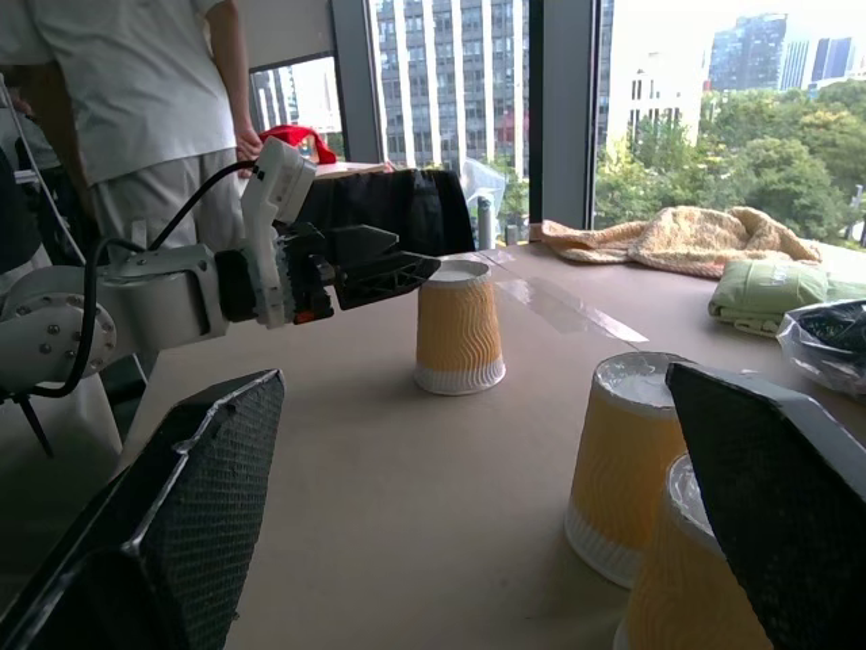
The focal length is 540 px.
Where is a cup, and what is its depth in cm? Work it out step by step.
Pixel: (458, 358)
Edge pixels: (460, 260), (460, 394)
Size in the image = 394 - 260 = 134 px
Real size ≈ 9.9 cm
Depth = focal length · real size / size in the image = 540 · 9.9 / 134 = 39.9 cm
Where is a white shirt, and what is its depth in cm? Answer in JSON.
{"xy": [145, 87], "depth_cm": 112.5}
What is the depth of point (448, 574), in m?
0.249
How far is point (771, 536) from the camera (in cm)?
7.1
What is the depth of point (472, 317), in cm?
38.1
